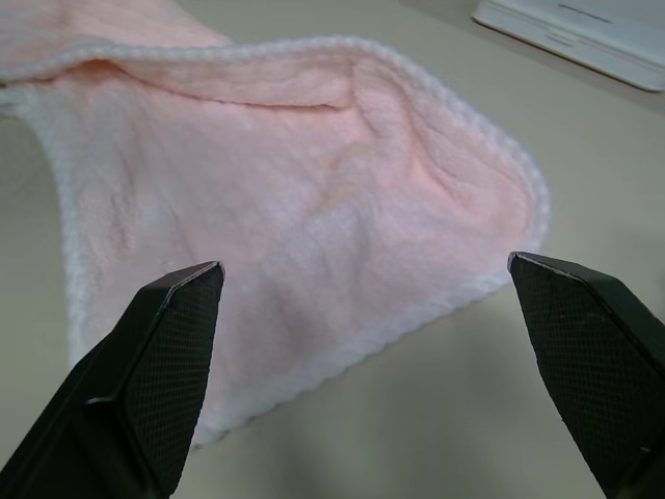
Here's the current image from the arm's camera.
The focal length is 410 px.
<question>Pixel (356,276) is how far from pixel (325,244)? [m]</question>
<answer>Somewhere around 0.020m.</answer>
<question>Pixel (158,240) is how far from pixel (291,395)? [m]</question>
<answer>Somewhere around 0.089m.</answer>
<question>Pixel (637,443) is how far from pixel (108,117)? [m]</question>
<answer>Somewhere around 0.254m.</answer>
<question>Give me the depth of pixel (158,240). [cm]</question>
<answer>Around 17.7cm.</answer>
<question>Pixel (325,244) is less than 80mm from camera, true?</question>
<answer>no</answer>
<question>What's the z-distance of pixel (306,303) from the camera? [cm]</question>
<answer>16.3cm from the camera.</answer>
